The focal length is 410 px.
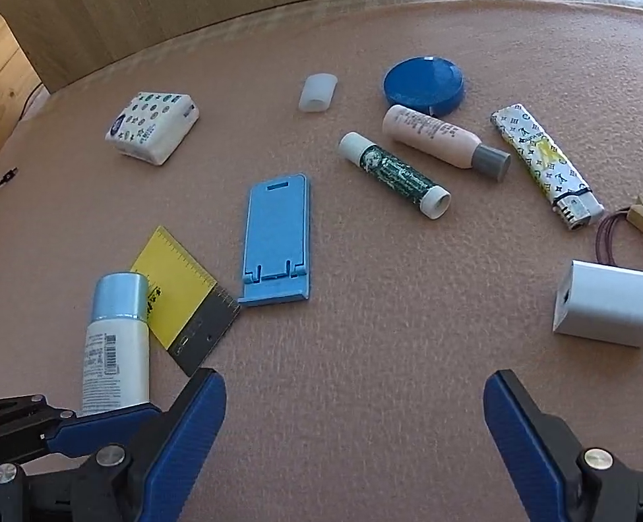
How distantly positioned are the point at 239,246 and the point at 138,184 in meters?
0.127

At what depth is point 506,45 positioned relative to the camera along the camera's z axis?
0.237 metres

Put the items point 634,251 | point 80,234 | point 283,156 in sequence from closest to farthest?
point 634,251 < point 283,156 < point 80,234

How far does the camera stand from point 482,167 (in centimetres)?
19.1

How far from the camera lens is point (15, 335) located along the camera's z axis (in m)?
0.280

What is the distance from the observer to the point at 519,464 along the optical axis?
0.080m

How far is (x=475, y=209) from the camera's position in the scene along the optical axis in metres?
0.193

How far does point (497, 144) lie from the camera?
0.205 m

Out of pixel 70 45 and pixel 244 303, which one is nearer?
pixel 244 303

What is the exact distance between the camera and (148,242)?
0.260m

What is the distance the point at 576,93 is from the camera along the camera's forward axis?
20.3 centimetres

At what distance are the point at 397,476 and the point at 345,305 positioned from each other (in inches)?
3.28

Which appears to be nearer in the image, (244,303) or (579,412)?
(579,412)

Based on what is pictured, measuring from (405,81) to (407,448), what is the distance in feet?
0.675

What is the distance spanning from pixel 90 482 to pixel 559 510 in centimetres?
9.2

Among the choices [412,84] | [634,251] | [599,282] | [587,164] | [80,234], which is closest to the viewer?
[599,282]

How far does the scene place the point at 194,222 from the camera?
25.3cm

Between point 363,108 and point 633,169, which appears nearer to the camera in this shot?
point 633,169

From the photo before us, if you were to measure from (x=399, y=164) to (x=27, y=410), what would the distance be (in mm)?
229

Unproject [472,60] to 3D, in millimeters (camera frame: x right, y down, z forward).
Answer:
(101, -138, 240)

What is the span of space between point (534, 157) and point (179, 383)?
0.223m

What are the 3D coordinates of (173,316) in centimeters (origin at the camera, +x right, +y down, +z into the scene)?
(-8.6, 3.2, 22.5)

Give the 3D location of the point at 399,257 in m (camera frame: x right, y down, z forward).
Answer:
(0.038, -0.002, 0.196)
